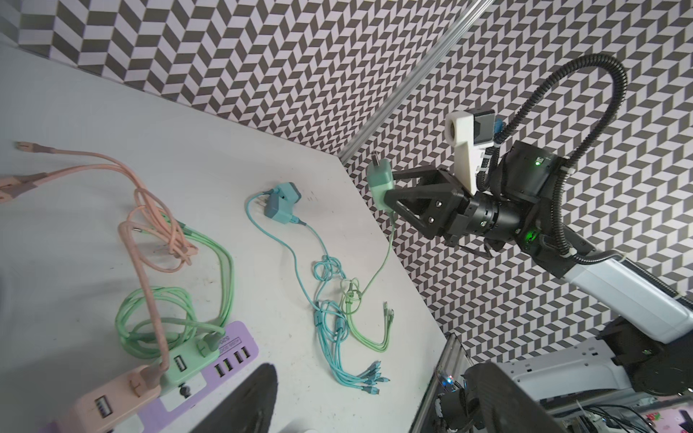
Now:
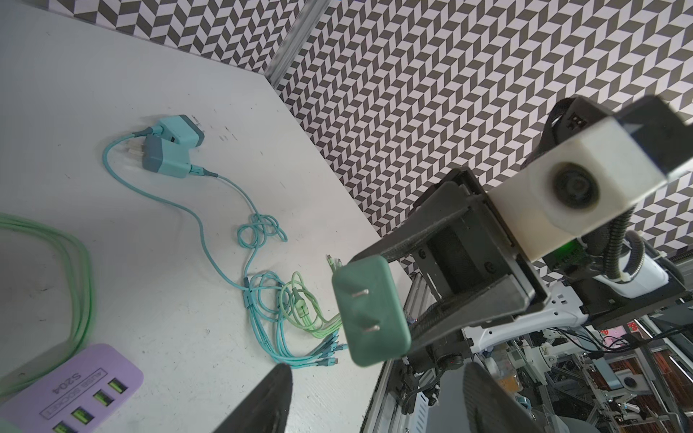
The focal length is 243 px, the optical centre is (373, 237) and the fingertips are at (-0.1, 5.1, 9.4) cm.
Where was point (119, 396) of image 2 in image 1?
[245, 359]
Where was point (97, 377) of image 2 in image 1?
[236, 342]
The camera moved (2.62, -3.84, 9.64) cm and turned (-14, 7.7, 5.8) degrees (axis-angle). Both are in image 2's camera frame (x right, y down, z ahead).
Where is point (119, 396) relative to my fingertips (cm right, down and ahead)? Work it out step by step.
In image 1: (245, 359)
Lens distortion: small
Corrected for the turn = (245, 359) rotated by (14, -7.7, -5.8) degrees = (225, 311)
Disparity in x = 225 - 119 = 106 px
Pixels from centre = 225 - 373 = -148 px
Depth = (focal length · move right - pixels from centre · move ahead) / disparity = (243 · 2.62 - (-148) · 9.64) / 106 = (636.66 - (-1426.72)) / 106 = 2063.38 / 106 = 19.5 cm
Right of the camera ≈ -20.6 cm
Down from the camera ≈ 11.9 cm
From the fingertips = (right, down, depth) - fingertips = (-20.6, 11.9, 19.5) - (-0.1, 5.1, 9.4) = (-20.5, 6.8, 10.1) cm
Between the fingers? no
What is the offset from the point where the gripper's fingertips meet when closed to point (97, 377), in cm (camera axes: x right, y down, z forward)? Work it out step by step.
In image 1: (236, 342)
Lens distortion: small
Corrected for the turn = (236, 342) rotated by (14, -7.7, -5.8) degrees = (212, 297)
Disparity in x = 212 - 97 = 115 px
Pixels from centre = 212 - 373 = -161 px
Depth = (focal length · move right - pixels from centre · move ahead) / disparity = (243 · 2.62 - (-161) · 9.64) / 115 = (636.66 - (-1552.04)) / 115 = 2188.7 / 115 = 19.0 cm
Right of the camera ≈ -21.8 cm
Down from the camera ≈ 10.1 cm
From the fingertips = (right, down, depth) - fingertips = (-21.8, 10.1, 19.0) - (-0.1, 5.1, 9.4) = (-21.7, 5.0, 9.6) cm
Between the fingers? no
